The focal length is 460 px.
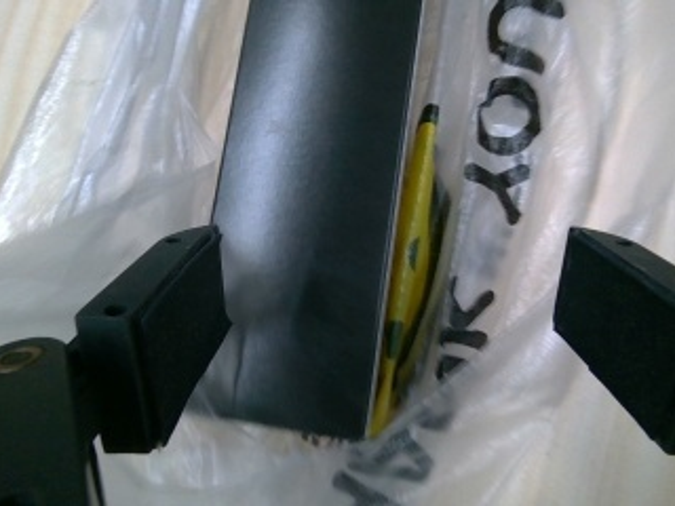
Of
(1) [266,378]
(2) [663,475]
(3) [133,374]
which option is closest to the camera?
(3) [133,374]

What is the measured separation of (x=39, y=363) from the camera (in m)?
0.07

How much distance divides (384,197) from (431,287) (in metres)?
0.05

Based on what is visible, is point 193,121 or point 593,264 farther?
point 193,121

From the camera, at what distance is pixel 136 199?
0.637 ft

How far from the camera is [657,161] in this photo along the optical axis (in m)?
0.17

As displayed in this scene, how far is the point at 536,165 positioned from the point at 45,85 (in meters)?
0.21

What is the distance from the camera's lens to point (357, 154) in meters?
0.13

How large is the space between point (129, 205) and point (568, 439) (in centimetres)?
19.6

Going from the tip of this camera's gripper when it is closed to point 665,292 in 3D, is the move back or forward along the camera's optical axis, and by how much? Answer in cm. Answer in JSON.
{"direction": "back", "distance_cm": 4.2}

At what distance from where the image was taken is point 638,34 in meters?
0.18

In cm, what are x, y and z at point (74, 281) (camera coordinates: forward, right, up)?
(19.4, -10.8, -1.2)

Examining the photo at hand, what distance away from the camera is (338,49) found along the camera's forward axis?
0.446ft

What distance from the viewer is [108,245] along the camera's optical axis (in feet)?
0.64

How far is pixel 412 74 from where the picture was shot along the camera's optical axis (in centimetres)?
13.4

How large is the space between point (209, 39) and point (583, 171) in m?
0.16

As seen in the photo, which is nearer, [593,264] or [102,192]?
[593,264]

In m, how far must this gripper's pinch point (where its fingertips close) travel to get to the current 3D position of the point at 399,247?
0.03

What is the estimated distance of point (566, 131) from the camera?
17.6cm

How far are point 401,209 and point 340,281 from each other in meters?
0.03

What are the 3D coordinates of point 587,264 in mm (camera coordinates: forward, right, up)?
(90, 51, -2)

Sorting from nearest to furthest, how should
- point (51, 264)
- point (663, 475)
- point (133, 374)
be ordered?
point (133, 374)
point (663, 475)
point (51, 264)

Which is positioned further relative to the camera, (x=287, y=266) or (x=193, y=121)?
(x=193, y=121)

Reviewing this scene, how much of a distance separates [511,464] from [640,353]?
0.359 feet

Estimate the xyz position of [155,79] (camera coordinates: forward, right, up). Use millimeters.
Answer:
(199, -78, 75)

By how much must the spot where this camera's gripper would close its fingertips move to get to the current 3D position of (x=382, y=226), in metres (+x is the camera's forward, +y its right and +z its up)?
(0.017, -0.002, 0.015)

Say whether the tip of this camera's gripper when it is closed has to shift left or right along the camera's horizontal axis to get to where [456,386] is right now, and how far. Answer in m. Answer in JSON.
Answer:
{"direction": "right", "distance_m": 0.030}
